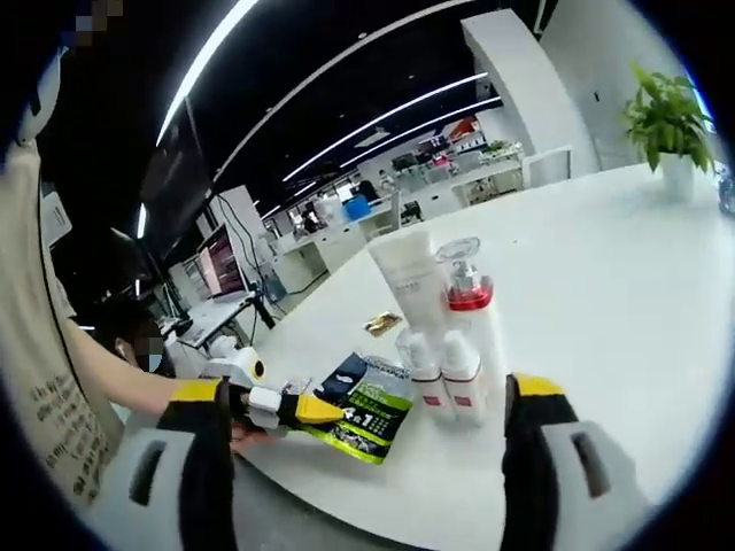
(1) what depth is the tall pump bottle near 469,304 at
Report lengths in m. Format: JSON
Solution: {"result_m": 0.180}
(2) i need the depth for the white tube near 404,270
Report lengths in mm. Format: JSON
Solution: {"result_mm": 214}
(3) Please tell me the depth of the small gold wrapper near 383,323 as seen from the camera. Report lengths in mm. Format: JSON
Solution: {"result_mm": 472}
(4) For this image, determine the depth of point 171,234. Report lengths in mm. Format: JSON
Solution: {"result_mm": 650}
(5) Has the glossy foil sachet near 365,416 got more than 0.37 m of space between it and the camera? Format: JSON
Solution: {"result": false}
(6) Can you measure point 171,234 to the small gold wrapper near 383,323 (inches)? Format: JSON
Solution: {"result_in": 31.0}
